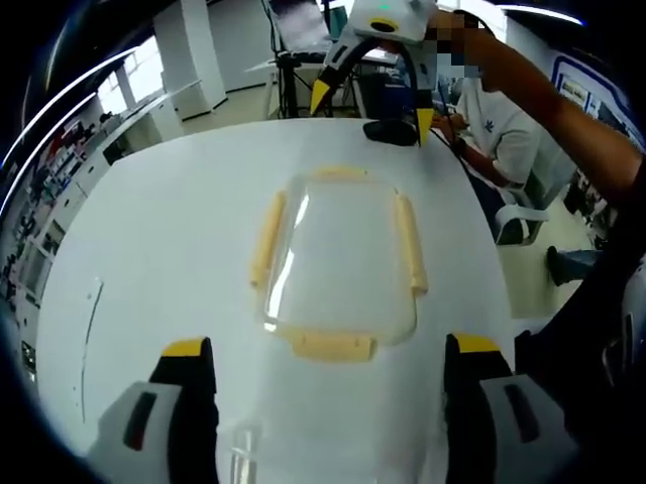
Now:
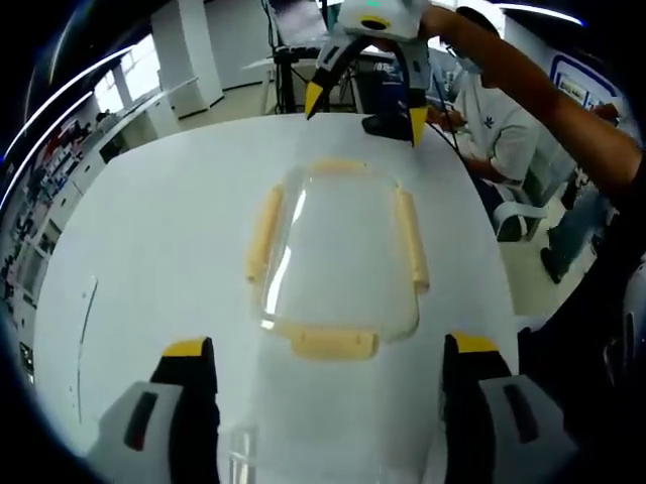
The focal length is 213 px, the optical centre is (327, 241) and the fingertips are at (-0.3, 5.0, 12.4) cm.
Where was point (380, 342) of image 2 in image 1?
[378, 345]
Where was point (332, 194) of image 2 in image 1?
[334, 200]
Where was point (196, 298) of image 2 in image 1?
[200, 302]
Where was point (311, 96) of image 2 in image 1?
[316, 95]
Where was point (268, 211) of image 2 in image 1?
[272, 218]
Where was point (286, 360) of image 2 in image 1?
[287, 362]
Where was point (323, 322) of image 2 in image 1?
[324, 325]
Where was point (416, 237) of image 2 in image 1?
[415, 243]
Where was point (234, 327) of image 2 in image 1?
[238, 329]
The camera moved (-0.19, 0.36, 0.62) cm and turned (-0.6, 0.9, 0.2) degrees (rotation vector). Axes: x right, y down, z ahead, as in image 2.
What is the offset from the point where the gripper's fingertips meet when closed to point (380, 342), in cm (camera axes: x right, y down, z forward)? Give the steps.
Match in image 1: (378, 345)
Lens distortion: too large to triangulate
Estimated depth ≈ 15.2 cm
Right of the camera ≈ 4.1 cm
Down from the camera ≈ 8.0 cm
From the fingertips = (right, down, depth) − fingertips = (4.1, 8.0, 15.2) − (-0.3, 5.0, 12.4) = (4.4, 3.0, 2.8) cm
If I closed now, would that point be between the fingertips? no
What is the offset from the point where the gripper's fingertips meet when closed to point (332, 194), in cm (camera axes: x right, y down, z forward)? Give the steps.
Match in image 1: (334, 200)
Lens distortion: small
Corrected for the turn = (334, 200) rotated by (0.6, -0.9, -0.2) degrees = (331, 198)
Shift in y = 198 − 194 = 4 px, too small to triangulate
Estimated depth ≈ 24.6 cm
Right of the camera = (x − centre x) × depth / focal length = (332 − 327) × 24.6 / 213 = 0.6 cm
Down from the camera = (y − centre y) × depth / focal length = (194 − 241) × 24.6 / 213 = -5.4 cm
From the fingertips = (right, down, depth) − fingertips = (0.6, -5.4, 24.6) − (-0.3, 5.0, 12.4) = (0.9, -10.4, 12.2) cm
If I closed now, would that point be between the fingertips? no
